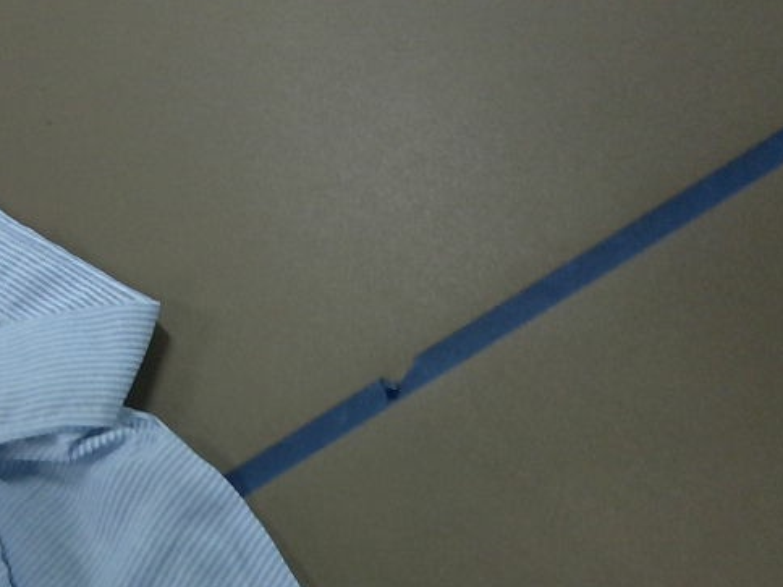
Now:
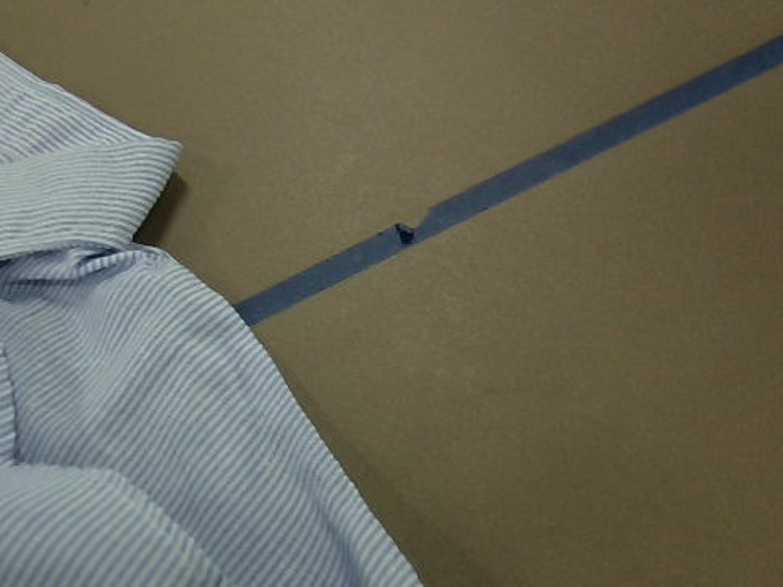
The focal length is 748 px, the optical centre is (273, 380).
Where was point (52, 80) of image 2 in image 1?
[25, 218]
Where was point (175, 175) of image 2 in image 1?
[158, 330]
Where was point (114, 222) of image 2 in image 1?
[100, 400]
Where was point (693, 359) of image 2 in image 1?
[687, 522]
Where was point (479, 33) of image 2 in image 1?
[449, 147]
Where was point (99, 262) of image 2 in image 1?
[90, 444]
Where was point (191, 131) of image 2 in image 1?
[171, 274]
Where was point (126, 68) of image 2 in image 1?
[98, 202]
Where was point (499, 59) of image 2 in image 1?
[471, 178]
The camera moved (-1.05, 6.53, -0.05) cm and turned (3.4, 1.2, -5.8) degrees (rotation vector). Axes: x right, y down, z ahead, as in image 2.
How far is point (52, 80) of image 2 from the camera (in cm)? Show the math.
Match in image 1: (25, 218)
Lens distortion: small
Corrected for the turn = (25, 218) rotated by (-3.4, -1.2, 5.8) degrees = (26, 238)
Parallax in y = 238 - 80 = 158 px
Pixels from centre = 238 - 380 = -142 px
Depth = (focal length * move down - pixels from centre * move ahead) / parallax = (748 * 6.53 - (-142) * (-0.05)) / 158 = (4884.44 - 7.1) / 158 = 4877.34 / 158 = 30.9 cm
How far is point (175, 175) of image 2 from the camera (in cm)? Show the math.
Match in image 1: (158, 330)
Lens distortion: small
Corrected for the turn = (158, 330) rotated by (-3.4, -1.2, 5.8) degrees = (146, 362)
Parallax in y = 362 - 175 = 187 px
Pixels from centre = 362 - 380 = -18 px
Depth = (focal length * move down - pixels from centre * move ahead) / parallax = (748 * 6.53 - (-18) * (-0.05)) / 187 = (4884.44 - 0.9) / 187 = 4883.54 / 187 = 26.1 cm
